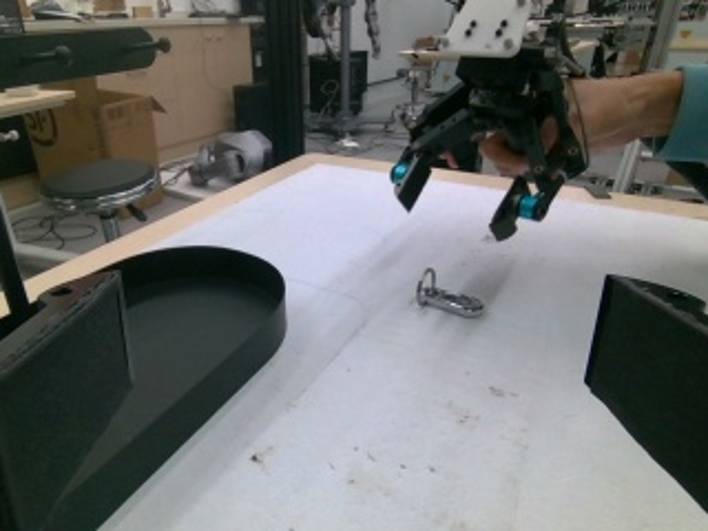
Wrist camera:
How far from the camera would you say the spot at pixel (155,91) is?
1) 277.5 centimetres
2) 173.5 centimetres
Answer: 1
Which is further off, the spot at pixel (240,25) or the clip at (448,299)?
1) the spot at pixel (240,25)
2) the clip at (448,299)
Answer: 1
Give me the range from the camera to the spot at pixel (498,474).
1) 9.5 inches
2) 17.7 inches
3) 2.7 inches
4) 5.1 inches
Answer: 1
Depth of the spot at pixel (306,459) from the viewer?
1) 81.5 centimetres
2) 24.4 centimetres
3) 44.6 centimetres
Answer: 2
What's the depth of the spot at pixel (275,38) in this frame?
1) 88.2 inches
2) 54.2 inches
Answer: 2
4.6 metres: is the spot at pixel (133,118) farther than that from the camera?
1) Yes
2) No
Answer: 2
